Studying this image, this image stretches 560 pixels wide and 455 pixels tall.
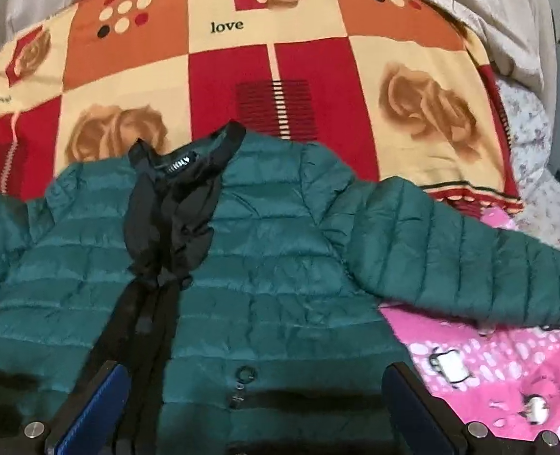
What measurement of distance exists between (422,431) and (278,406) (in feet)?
0.425

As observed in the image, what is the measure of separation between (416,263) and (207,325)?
22.4cm

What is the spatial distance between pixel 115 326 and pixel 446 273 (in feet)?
1.100

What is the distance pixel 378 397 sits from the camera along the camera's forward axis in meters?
0.188

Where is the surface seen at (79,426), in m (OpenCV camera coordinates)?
(-0.054, 0.052, 0.055)

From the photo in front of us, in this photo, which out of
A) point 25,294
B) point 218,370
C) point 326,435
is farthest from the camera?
point 25,294

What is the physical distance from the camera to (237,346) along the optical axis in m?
0.222

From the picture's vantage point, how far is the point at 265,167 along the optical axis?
0.394 metres

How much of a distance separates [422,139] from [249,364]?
41.3 cm

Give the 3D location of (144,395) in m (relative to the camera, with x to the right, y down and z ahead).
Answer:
(-0.091, 0.112, 0.167)

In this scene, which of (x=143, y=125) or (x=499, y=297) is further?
(x=143, y=125)

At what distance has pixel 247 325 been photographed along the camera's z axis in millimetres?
249

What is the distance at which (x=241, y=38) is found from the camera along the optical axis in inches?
17.23

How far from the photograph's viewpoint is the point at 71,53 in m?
0.424

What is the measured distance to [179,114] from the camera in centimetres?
43.6

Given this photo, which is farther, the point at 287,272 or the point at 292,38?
the point at 292,38

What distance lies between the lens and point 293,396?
183mm

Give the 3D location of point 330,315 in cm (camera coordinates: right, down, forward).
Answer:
(4.9, 8.2, 27.7)

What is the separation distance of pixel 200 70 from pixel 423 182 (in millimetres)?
390

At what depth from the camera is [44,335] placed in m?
0.206

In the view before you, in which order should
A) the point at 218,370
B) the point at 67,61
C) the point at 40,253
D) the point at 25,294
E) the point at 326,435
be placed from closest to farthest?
the point at 326,435 < the point at 218,370 < the point at 25,294 < the point at 40,253 < the point at 67,61

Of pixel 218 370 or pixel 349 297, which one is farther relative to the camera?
pixel 349 297

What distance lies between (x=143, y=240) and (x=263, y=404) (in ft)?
0.789
